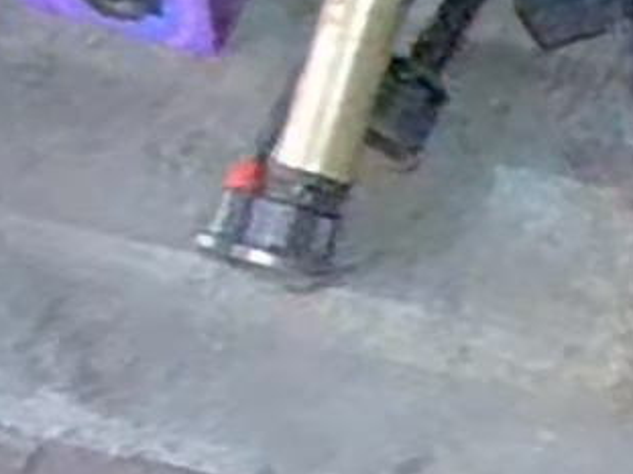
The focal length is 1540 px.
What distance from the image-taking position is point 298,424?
2.112ft

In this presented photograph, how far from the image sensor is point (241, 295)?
2.197ft

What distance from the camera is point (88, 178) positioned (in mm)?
694

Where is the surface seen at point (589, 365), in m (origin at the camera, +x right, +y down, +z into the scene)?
(0.118, 0.055, 0.658)

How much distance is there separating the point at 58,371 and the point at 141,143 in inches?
4.52

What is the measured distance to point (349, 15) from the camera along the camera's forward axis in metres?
0.652

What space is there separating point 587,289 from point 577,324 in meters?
0.017

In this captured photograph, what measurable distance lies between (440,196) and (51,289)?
0.574ft

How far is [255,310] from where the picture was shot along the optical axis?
66.8 centimetres

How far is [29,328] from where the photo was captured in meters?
0.661

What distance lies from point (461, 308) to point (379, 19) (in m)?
0.130

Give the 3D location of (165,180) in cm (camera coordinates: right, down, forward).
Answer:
(-6.7, -2.6, 69.7)

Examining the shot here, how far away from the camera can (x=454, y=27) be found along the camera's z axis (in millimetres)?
732

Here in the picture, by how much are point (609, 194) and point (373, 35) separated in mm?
135

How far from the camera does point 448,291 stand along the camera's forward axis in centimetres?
67.1

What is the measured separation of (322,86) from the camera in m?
0.652

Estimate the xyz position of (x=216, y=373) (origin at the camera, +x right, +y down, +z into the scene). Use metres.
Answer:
(-0.041, 0.057, 0.655)
